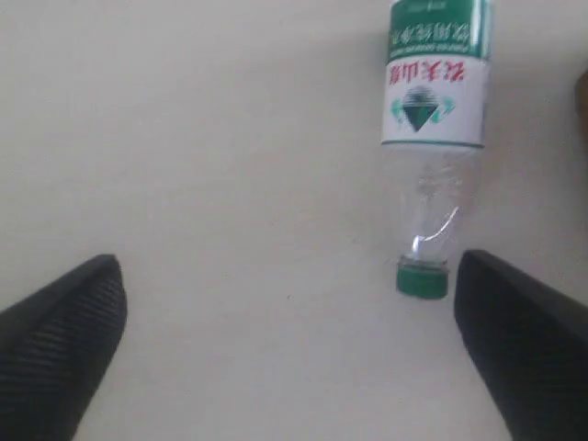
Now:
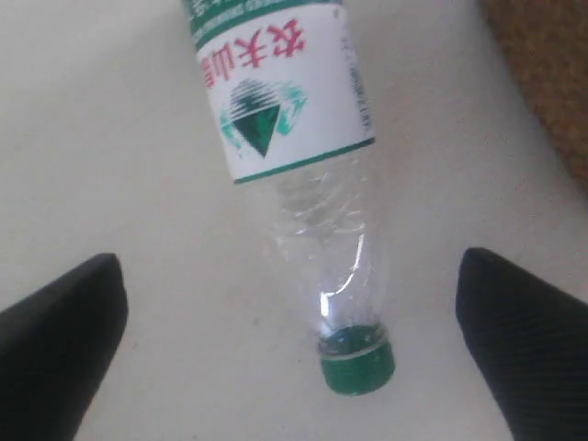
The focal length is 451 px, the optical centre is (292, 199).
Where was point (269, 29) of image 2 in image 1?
[446, 63]
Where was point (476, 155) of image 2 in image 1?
[546, 188]
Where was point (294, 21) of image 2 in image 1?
[462, 63]
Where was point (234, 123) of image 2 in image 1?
[404, 108]
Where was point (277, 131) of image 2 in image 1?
[430, 120]
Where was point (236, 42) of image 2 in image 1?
[423, 63]
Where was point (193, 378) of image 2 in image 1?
[303, 265]
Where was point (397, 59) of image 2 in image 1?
[514, 106]
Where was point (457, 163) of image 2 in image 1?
[531, 189]
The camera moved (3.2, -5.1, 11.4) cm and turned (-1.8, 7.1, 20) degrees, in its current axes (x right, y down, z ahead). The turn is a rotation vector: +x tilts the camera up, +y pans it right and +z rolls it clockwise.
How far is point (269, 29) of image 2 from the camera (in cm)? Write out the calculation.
Match in image 1: (446, 63)
Lens distortion: small
Corrected for the turn = (446, 63) rotated by (1.8, -7.1, -20) degrees = (332, 17)
Disparity in x = 332 − 269 = 63 px
Pixels from centre = 332 − 292 = 40 px
Depth = (focal length × move right − pixels from centre × move ahead) ÷ disparity = (451 × 3.2 − 40 × 11.4) ÷ 63 = (1443.2 − 456) ÷ 63 = 987.2 ÷ 63 = 15.7 cm
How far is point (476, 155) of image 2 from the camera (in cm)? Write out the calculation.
Match in image 1: (546, 188)
Lens distortion: small
Corrected for the turn = (546, 188) rotated by (1.8, -7.1, -20) degrees = (459, 103)
Disparity in y = 103 − 155 = -52 px
Pixels from centre = 103 − 199 = -96 px
Depth = (focal length × move down − pixels from centre × move ahead) ÷ disparity = (451 × (-5.1) − (-96) × 11.4) ÷ (-52) = (-2300.1 − (-1094.4)) ÷ (-52) = -1205.7 ÷ (-52) = 23.2 cm
